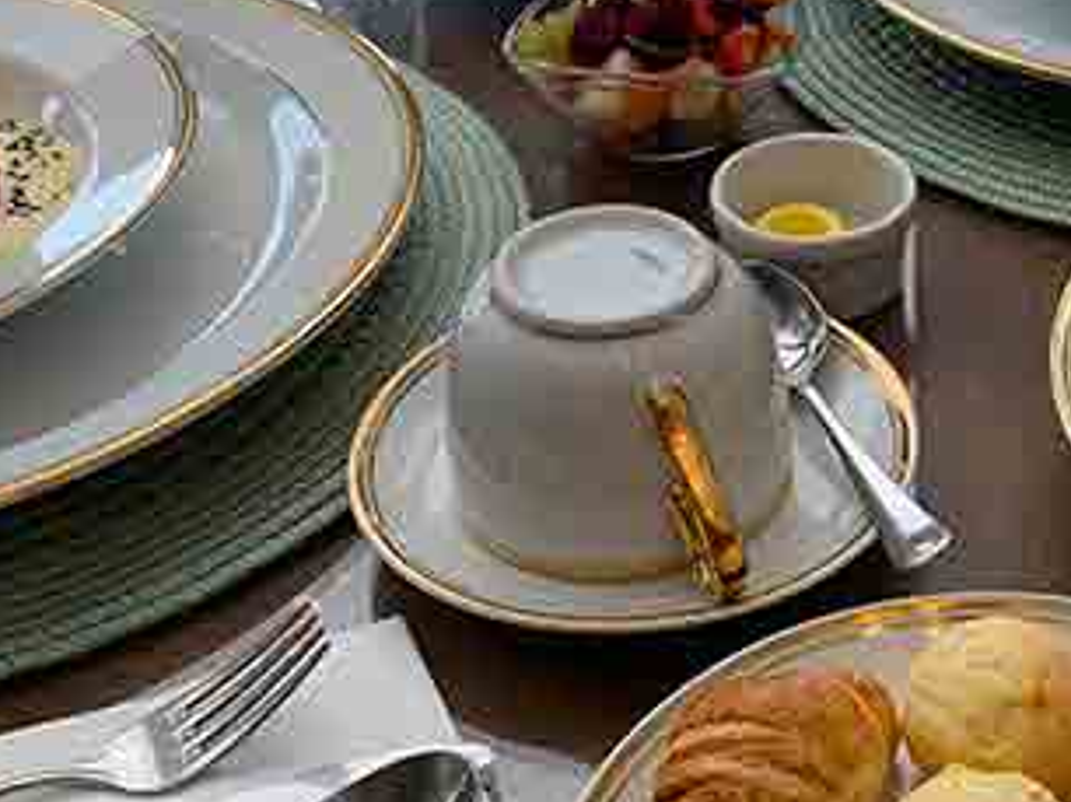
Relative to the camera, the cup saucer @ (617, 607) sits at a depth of 95.1 centimetres.
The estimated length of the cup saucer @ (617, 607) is 14.6 centimetres.
